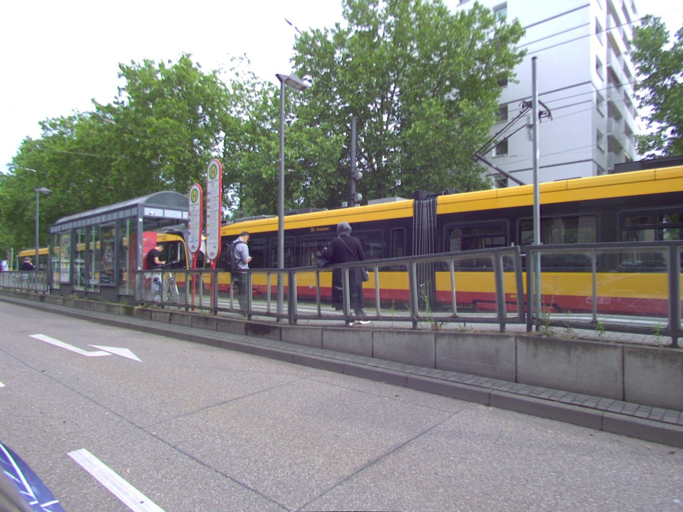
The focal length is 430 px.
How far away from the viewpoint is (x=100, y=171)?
4093 centimetres

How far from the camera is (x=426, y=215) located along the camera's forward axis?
12225 millimetres

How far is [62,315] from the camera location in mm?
13671

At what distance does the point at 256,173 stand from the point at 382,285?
74.4 feet

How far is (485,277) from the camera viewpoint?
35.6 feet

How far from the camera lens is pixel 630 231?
8.75 m

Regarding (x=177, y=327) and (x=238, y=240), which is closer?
(x=238, y=240)

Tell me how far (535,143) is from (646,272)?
5.83 meters

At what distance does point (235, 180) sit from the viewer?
36.5 m

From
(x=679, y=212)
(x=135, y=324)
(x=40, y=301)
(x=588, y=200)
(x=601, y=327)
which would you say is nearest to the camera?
(x=601, y=327)

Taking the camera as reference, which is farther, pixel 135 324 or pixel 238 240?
pixel 135 324

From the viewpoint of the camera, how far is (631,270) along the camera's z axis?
8.74m

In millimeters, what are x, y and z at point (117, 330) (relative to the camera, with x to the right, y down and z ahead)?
(-5385, 1730, 10416)

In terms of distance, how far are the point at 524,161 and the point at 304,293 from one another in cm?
2494

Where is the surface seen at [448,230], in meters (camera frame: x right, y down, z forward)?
(2.97, -0.70, 11.63)

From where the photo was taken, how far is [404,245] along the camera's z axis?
12.6m

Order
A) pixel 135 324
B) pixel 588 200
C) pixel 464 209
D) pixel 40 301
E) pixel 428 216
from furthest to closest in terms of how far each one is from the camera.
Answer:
pixel 40 301, pixel 428 216, pixel 464 209, pixel 135 324, pixel 588 200

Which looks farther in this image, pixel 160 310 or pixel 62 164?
pixel 62 164

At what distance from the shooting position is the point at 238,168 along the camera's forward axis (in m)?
38.6

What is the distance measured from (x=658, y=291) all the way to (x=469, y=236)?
5811 millimetres

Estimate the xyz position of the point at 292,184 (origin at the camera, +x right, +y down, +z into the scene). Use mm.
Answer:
(-2995, -4317, 26377)

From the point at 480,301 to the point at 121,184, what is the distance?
39.1 meters

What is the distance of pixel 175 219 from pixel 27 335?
445 cm
